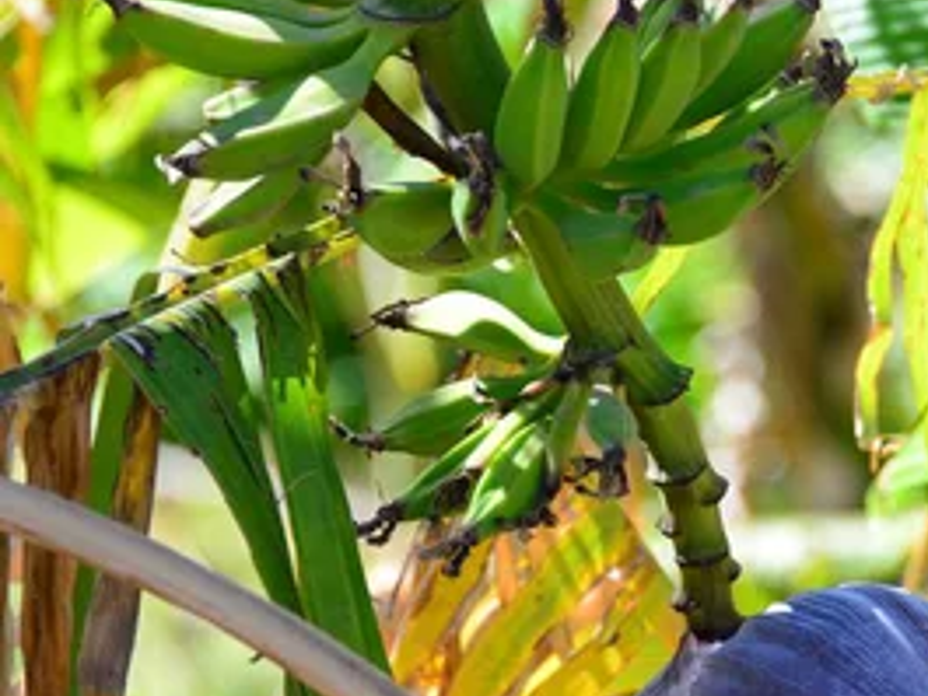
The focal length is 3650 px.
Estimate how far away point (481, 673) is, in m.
1.879
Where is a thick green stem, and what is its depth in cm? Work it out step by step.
Position in the image: (653, 417)
Opposite edges: (537, 208), (737, 627)
Apparent span = √((737 − 537)² + (627 − 208)²) = 464 px
Physical span ≈ 20.3 cm
Depth = focal length × physical span / apparent span = 3650 × 20.3 / 464 = 159.7 cm
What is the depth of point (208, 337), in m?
1.624
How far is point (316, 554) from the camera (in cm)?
160.7
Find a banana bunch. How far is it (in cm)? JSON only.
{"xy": [257, 40], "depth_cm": 156.0}
